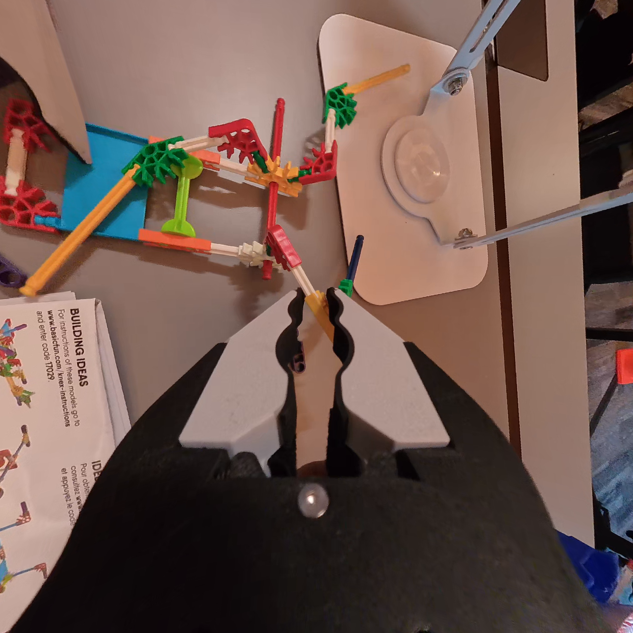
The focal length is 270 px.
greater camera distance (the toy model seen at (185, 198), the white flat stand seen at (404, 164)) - the white flat stand
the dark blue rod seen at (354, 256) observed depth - 191 mm
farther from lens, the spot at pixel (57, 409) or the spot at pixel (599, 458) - the spot at pixel (599, 458)
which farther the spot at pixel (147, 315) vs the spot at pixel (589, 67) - the spot at pixel (589, 67)
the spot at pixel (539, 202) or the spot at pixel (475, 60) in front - the spot at pixel (475, 60)
